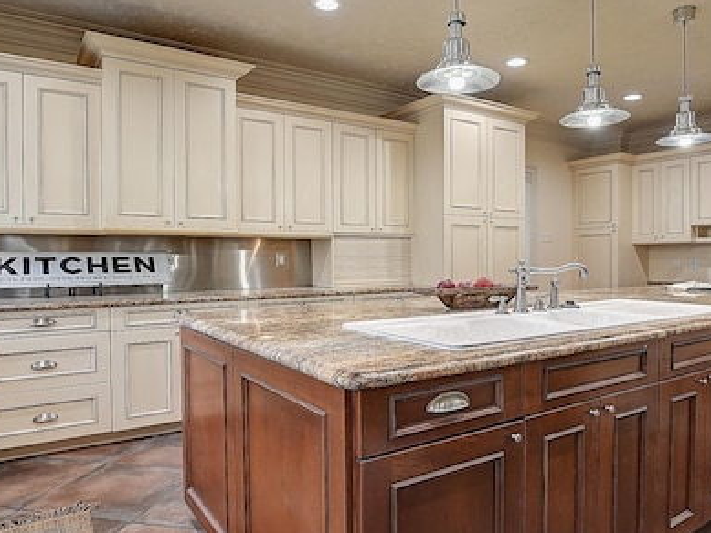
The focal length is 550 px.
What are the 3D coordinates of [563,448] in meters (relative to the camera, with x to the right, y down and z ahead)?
(0.58, 0.50, 1.48)

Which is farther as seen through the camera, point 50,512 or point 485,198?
point 485,198

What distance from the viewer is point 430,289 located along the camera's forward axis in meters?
4.46

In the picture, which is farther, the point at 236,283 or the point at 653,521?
the point at 236,283

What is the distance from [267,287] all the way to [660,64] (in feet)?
11.9

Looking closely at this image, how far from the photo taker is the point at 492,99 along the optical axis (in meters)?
5.25

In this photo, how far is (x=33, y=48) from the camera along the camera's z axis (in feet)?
11.9

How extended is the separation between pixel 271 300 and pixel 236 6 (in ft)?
6.14

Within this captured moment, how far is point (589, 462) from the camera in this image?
5.06 feet

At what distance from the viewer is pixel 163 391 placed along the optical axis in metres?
3.47

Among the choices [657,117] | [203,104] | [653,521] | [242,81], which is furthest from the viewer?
[657,117]

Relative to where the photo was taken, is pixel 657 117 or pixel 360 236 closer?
pixel 360 236

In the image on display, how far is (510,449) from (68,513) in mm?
2047

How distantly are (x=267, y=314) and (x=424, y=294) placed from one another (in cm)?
243

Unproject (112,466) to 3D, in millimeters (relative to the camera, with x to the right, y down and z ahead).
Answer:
(-1294, 1072, 3011)

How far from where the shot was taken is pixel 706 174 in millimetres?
5554

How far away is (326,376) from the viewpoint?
1.15m

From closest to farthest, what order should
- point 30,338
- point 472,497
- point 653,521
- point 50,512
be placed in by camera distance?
point 472,497
point 653,521
point 50,512
point 30,338

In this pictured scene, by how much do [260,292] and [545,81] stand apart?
3058mm

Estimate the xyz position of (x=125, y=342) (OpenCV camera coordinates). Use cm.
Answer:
(-136, 45, 334)

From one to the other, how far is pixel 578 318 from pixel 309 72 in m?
3.32

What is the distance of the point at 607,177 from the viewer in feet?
20.3

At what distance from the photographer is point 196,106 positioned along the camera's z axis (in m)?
3.70
